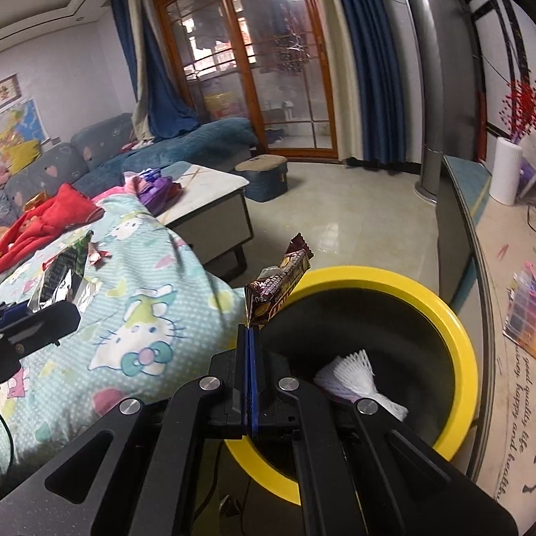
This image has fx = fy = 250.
1. I'd like to know the width of the brown snack wrapper. In mm, please. No need to be exact.
The brown snack wrapper: about 21 millimetres.
2. Is the bin farther from the camera than the brown snack wrapper, or is it the other way around?
The bin is farther.
3. If I'm looking through this camera, how far away is the white-topped coffee table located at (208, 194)? In mm, please. No need to be exact.
I'd say 838 millimetres.
